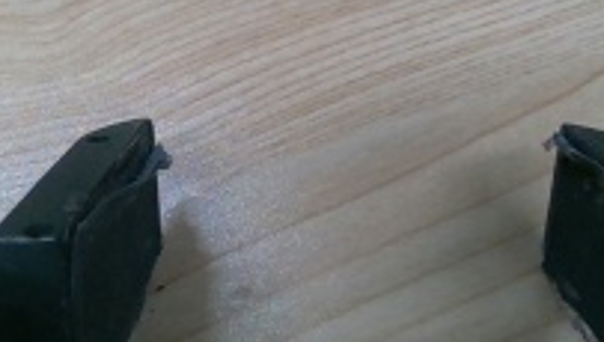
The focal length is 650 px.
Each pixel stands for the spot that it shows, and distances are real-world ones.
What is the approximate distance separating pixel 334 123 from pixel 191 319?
0.140 feet

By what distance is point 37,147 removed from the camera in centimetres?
11.5

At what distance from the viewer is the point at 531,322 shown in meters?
0.103

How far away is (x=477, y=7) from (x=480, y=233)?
0.049 metres

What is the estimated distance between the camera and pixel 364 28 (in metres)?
0.128

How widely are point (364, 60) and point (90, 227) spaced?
0.071 metres

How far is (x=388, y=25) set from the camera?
12.9 centimetres

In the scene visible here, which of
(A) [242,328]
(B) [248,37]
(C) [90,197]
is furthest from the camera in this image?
(B) [248,37]

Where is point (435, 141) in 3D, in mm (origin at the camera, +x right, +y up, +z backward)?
(24, 6, -117)

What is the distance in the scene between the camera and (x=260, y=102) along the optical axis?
0.120 metres

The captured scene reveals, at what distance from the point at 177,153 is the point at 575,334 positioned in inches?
2.85

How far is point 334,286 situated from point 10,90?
0.233 ft

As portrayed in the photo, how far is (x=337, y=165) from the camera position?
115mm

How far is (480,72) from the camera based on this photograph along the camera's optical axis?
0.124 metres

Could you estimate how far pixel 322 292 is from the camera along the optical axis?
0.105 m

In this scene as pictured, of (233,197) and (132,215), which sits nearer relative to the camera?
(132,215)

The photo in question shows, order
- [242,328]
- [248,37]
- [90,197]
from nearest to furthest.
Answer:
[90,197], [242,328], [248,37]

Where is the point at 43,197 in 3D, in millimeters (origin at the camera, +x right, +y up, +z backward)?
(-28, -3, -70)

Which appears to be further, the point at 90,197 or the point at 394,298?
the point at 394,298

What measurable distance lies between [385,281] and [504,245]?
0.83 inches

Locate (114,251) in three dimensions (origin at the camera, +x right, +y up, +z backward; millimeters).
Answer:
(-22, -9, -76)

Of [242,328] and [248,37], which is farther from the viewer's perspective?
[248,37]

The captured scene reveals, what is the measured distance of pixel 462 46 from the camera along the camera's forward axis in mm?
127
